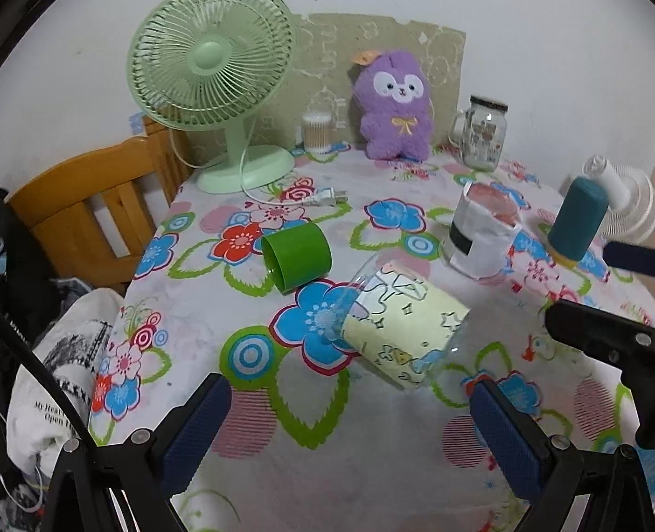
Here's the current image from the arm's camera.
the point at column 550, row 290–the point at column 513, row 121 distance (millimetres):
526
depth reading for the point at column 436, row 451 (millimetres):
144
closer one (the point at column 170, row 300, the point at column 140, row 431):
point at column 140, row 431
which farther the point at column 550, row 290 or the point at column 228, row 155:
point at column 228, row 155
